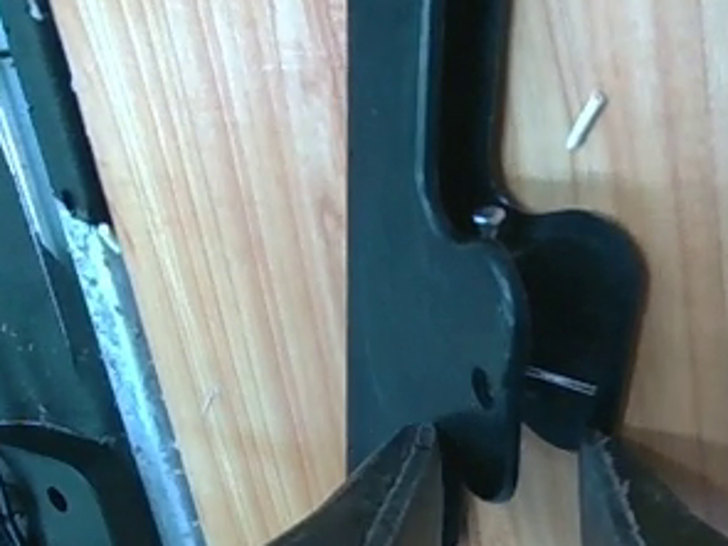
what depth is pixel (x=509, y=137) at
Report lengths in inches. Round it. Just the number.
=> 5
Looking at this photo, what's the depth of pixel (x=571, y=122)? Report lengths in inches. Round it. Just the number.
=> 5
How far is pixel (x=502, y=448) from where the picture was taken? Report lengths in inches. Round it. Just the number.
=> 6
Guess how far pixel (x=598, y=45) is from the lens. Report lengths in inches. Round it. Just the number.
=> 5
